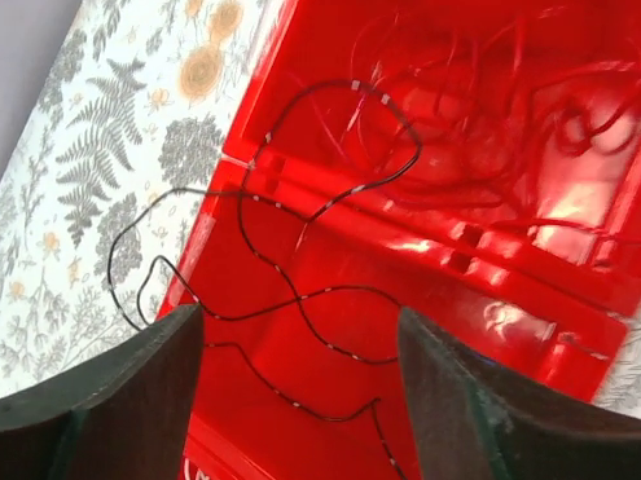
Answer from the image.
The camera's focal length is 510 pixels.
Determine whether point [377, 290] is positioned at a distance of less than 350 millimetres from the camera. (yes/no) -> Yes.
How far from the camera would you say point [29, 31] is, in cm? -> ~43.6 centimetres.
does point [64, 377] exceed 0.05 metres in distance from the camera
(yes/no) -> Yes.
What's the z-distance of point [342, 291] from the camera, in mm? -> ~280 millimetres.
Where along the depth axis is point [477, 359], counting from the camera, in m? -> ~0.103 metres.
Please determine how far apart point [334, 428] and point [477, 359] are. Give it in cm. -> ~17.9 centimetres.
